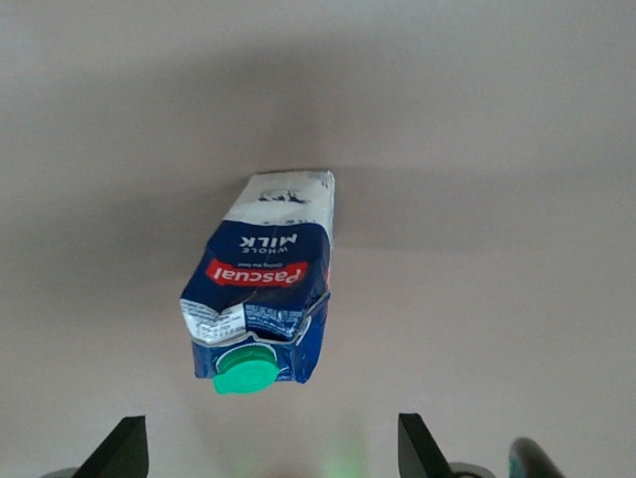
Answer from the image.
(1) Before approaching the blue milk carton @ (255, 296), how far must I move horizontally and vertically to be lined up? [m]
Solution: Jog 0.011 m left and 0.038 m up.
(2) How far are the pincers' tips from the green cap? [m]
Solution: 0.061 m in a straight line.
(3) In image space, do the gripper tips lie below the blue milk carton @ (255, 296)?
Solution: Yes.
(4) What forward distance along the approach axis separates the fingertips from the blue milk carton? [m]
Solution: About 0.056 m along the axis.
